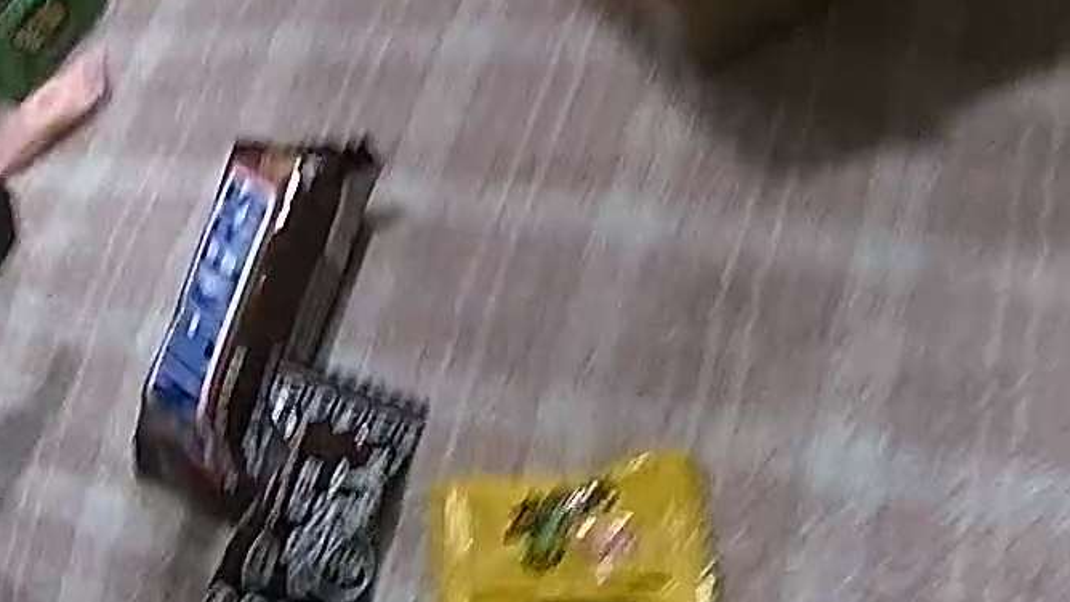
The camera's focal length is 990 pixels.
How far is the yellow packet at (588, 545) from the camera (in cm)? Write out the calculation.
Physical span: about 4.8 cm
Endpoints: (431, 558), (712, 535)
Apparent span = sqrt((712 - 431)^2 + (558 - 535)^2) = 282 px
Distance from the camera = focal length * physical span / apparent span = 990 * 4.8 / 282 = 16.9 cm
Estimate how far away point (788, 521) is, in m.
0.159
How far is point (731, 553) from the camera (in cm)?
16.0
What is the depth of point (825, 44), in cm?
18.3
